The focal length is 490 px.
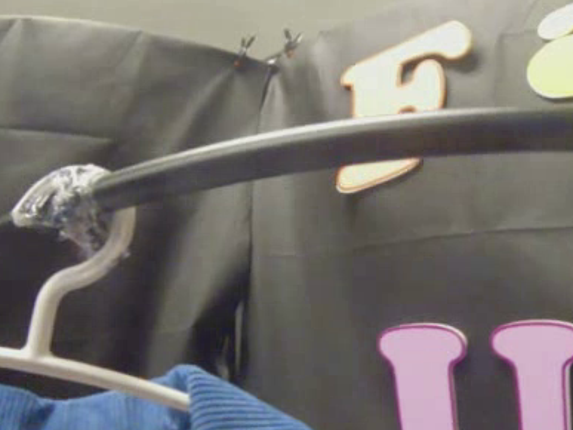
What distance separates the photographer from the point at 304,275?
839mm

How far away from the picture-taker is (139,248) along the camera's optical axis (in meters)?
0.881

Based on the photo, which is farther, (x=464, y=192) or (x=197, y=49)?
(x=197, y=49)

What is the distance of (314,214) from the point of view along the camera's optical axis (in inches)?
34.05

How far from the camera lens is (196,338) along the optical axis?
0.865 metres

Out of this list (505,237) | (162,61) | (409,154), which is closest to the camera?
(409,154)

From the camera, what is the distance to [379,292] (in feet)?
2.287

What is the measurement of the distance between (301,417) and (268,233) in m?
0.402

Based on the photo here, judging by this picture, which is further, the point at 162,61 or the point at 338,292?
the point at 162,61

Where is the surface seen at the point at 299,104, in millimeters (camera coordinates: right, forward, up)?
(9, 1042, 278)

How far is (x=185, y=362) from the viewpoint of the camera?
843mm

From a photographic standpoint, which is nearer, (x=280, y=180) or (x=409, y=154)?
(x=409, y=154)

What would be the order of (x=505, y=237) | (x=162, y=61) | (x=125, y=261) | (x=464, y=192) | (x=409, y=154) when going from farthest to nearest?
(x=162, y=61) → (x=125, y=261) → (x=464, y=192) → (x=505, y=237) → (x=409, y=154)

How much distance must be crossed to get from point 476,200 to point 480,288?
0.142 metres

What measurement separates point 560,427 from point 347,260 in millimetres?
448

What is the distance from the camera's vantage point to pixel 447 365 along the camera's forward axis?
574 mm

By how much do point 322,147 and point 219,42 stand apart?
1.184m

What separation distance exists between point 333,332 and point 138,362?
376mm

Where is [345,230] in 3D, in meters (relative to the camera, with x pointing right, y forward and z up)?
(0.100, 0.791, -0.031)

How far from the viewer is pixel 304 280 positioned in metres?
0.836

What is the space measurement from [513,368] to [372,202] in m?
0.381

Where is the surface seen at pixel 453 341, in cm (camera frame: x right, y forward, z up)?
(22.2, 57.6, -19.2)

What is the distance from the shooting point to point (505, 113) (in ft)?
0.476
